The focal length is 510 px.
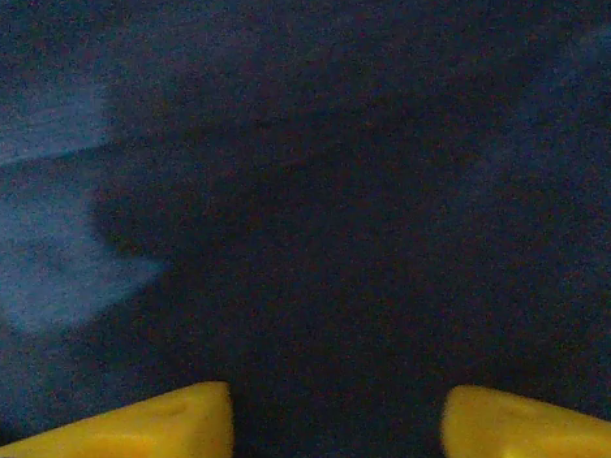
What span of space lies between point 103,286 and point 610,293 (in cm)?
9.2

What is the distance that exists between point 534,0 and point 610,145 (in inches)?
0.94

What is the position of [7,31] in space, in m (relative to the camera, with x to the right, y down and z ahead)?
(-0.049, -0.033, 0.087)

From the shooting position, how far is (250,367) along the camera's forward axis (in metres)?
0.094

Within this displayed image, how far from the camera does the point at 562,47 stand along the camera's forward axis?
6.9cm

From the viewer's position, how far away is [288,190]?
0.086 meters

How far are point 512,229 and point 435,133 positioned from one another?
20 mm

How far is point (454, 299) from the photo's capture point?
0.273 feet

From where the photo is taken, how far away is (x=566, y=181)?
7.5 centimetres

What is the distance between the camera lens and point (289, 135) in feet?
0.270

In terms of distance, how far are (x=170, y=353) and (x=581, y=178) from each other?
0.082 m

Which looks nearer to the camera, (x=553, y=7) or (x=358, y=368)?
(x=553, y=7)

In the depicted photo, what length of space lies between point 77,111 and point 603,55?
0.084 meters

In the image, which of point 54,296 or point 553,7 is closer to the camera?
point 553,7

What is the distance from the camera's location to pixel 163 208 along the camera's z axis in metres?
0.092

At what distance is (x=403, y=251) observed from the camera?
0.278 feet

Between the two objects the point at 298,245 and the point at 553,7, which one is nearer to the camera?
the point at 553,7

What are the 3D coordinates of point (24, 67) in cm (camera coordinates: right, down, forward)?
(-4.7, -2.8, 8.9)

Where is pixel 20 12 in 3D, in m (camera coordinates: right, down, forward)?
(-0.046, -0.035, 0.085)

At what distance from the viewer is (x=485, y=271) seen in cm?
8.3

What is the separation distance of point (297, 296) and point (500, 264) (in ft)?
0.113
